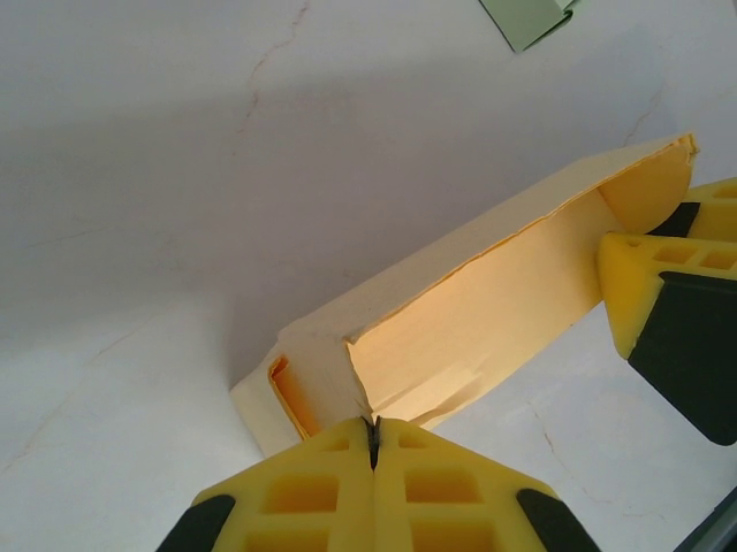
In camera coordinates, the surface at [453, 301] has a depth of 5 in.
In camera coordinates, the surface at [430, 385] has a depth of 5 in.
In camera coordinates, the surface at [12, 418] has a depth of 6 in.
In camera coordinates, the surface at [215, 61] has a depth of 8 in.
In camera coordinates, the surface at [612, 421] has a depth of 12 in.
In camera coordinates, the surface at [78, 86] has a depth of 7 in.
